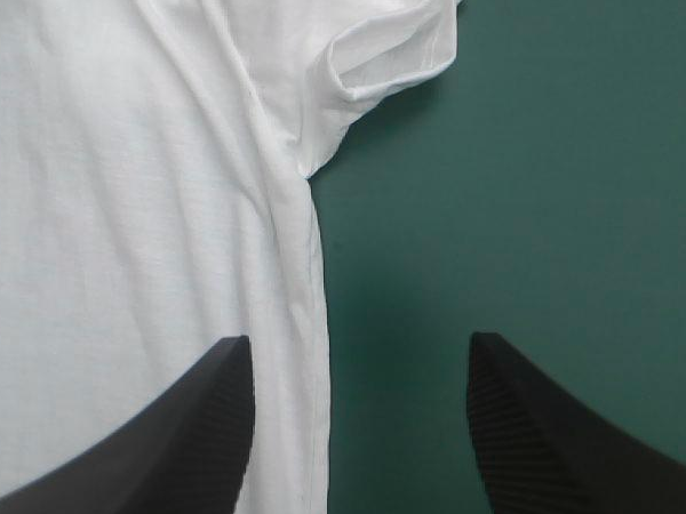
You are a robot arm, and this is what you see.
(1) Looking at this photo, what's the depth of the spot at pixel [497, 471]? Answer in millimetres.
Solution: 103 millimetres
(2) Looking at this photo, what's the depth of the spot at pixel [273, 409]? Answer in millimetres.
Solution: 280 millimetres
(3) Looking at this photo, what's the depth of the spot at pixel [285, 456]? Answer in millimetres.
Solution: 279 millimetres
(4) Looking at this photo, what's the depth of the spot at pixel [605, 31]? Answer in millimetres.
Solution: 278 millimetres
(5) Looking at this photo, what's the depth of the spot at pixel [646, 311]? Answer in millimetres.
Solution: 273 millimetres
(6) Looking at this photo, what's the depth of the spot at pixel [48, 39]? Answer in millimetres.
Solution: 295 millimetres
